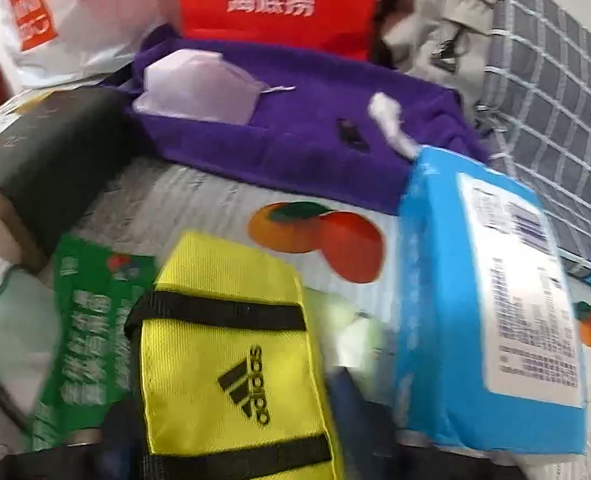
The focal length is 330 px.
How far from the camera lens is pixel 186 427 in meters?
0.078

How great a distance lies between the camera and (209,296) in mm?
106

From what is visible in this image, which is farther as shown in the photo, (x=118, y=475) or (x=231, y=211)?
(x=231, y=211)

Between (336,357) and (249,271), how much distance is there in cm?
4.6

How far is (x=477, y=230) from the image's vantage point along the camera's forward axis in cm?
13.4

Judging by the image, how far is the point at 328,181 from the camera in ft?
0.685

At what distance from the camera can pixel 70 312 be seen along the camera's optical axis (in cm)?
11.5

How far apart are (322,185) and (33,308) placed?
7.26 inches

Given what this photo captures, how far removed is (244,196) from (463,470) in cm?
18.8

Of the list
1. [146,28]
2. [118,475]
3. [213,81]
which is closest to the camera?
[118,475]

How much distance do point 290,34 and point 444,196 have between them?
290 millimetres

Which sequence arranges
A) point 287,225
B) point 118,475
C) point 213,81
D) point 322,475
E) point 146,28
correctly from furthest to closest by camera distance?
point 146,28
point 213,81
point 287,225
point 322,475
point 118,475

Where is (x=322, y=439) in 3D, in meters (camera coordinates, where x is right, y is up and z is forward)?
(0.010, -0.059, 0.088)

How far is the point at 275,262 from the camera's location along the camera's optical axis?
0.126 meters

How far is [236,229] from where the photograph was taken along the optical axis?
0.193 metres

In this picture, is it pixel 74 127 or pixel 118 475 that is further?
pixel 74 127

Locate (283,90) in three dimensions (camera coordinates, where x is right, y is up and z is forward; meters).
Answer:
(-0.008, 0.154, 0.318)

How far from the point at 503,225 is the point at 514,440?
0.323 feet

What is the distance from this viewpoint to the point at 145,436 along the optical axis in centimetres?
7.1

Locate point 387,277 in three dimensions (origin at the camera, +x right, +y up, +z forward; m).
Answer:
(0.053, -0.020, 0.184)

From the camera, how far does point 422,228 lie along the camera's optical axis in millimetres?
155

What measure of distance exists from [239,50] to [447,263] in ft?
1.116

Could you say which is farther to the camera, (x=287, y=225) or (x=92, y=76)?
(x=92, y=76)
